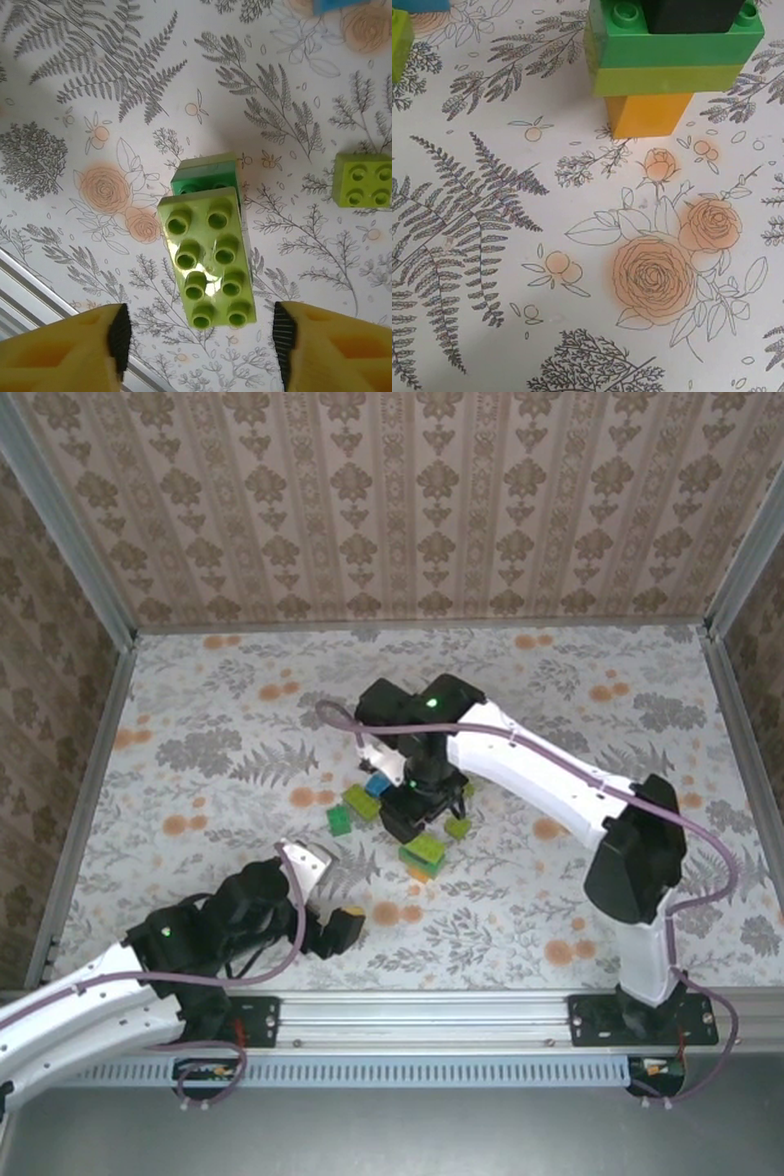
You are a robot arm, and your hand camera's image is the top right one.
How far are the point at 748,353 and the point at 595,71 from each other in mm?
138

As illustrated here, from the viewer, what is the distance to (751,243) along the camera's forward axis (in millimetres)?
231

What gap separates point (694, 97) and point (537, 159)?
9.5 centimetres

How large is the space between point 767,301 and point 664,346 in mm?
54

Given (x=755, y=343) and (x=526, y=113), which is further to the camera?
(x=526, y=113)

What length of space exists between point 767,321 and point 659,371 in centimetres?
5.6

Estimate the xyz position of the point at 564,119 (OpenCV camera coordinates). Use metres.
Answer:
(-0.012, -0.040, 0.245)

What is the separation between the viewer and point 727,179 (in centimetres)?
24.3

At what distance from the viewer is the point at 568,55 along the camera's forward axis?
0.26 meters

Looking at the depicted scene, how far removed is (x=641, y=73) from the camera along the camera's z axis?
7.59 inches

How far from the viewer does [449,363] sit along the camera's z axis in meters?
0.19

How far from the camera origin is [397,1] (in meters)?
0.25

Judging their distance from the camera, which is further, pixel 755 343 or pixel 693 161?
pixel 693 161

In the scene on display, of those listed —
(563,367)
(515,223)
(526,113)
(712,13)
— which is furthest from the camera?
(526,113)

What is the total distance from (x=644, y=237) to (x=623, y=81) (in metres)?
0.07

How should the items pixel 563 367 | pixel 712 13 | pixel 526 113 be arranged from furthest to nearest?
pixel 526 113 > pixel 563 367 > pixel 712 13

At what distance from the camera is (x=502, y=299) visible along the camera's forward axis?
0.20m

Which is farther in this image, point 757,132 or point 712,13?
point 757,132

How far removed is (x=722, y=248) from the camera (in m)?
0.23

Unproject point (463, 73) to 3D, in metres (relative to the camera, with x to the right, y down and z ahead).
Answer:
(-0.065, -0.064, 0.248)

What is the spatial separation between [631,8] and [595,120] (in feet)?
0.26

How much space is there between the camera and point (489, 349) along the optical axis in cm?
19.6

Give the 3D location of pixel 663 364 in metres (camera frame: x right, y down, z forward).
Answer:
(0.032, 0.071, 0.203)
